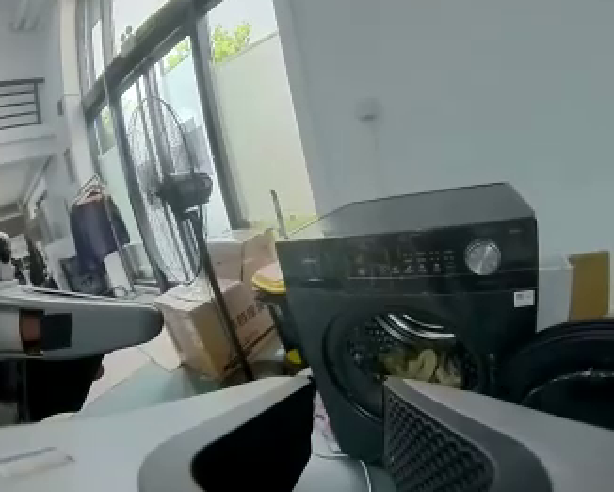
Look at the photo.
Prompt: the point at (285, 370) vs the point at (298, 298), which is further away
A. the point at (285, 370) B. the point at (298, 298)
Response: A

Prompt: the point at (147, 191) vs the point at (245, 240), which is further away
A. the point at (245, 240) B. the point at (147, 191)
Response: B

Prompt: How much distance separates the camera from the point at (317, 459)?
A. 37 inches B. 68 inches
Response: A

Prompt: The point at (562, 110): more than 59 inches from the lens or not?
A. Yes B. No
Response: B

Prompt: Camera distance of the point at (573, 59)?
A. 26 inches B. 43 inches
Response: A

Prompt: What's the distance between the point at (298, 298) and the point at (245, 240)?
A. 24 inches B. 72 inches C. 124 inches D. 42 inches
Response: D

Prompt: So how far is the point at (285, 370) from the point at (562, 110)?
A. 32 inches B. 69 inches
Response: B

